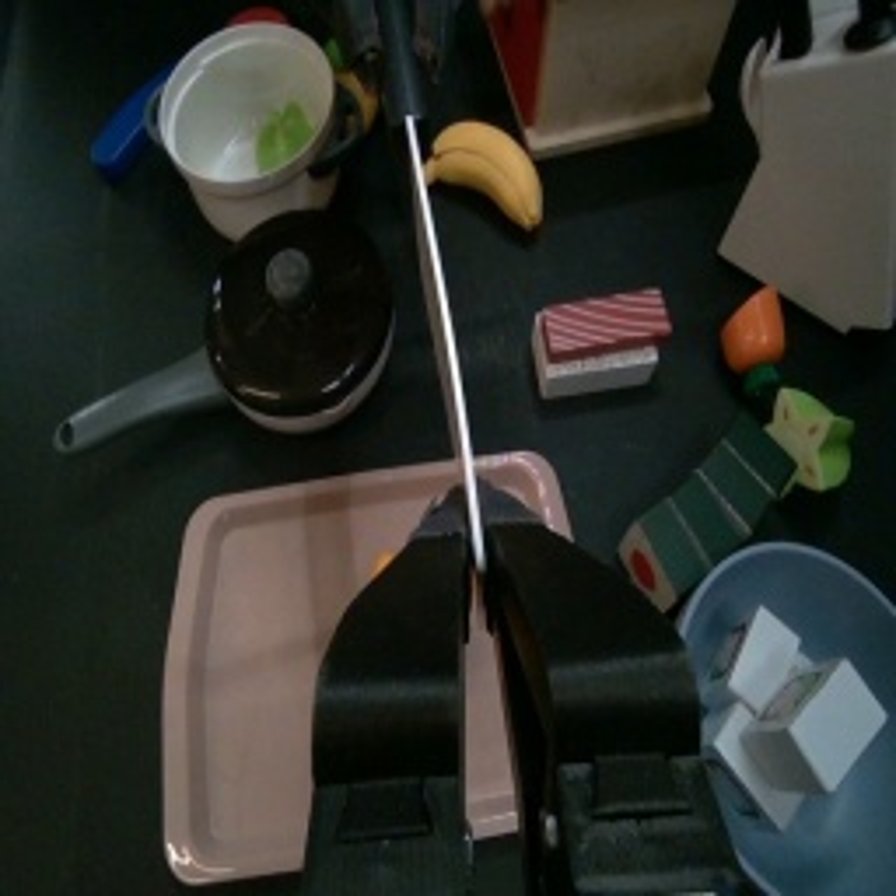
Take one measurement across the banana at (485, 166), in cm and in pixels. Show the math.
Physical size ≈ 7.8 cm
Edges: (434, 143), (539, 191)
Size in pixels = √((539 − 434)² + (191 − 143)²) = 115 px
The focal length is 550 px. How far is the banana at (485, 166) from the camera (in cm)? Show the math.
Distance from the camera = focal length × physical size ÷ size in pixels = 550 × 7.8 ÷ 115 = 37.3 cm
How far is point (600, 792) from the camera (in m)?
0.07
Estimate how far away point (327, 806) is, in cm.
6.9
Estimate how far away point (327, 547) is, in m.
0.30
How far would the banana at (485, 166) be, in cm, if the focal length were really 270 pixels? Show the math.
Distance from the camera = focal length × physical size ÷ size in pixels = 270 × 7.8 ÷ 115 = 18.3 cm
